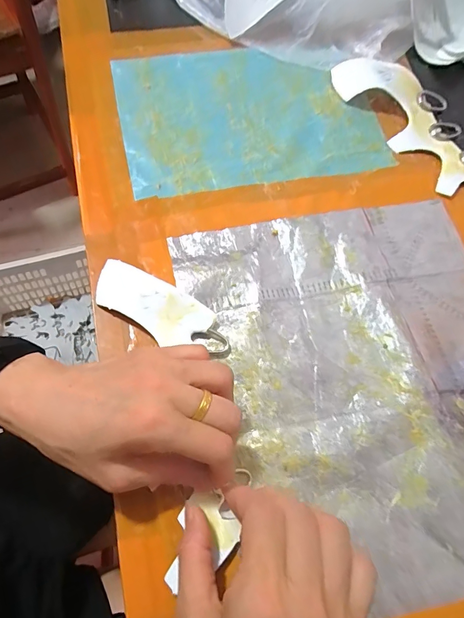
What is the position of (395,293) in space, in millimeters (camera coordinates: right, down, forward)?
(121, -8, 319)

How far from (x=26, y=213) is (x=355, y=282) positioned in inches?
44.30

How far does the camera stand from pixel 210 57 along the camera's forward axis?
41.8 cm

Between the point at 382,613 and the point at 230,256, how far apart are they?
0.258 meters

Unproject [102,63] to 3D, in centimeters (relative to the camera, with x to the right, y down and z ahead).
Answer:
(-13.1, -23.6, 38.2)

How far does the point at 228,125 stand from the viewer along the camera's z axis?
0.378 metres

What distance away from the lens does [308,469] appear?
0.818 ft

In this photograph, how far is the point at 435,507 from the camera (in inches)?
9.96

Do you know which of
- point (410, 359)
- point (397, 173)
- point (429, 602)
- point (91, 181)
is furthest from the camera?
point (397, 173)

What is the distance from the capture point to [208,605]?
0.564 ft

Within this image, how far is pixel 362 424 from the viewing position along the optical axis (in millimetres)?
269

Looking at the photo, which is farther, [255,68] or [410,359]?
[255,68]

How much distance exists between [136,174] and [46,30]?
0.921 meters

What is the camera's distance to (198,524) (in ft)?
0.658

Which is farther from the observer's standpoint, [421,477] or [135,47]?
[135,47]

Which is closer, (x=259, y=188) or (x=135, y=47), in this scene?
(x=259, y=188)

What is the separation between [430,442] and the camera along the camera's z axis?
26.9cm

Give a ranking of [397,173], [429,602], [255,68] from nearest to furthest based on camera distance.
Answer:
[429,602]
[397,173]
[255,68]

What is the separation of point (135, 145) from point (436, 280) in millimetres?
279

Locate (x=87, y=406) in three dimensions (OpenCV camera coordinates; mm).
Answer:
(-81, 55, 191)

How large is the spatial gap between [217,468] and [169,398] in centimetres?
4.8

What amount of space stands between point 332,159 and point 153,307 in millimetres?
220

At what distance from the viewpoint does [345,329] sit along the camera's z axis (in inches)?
11.90
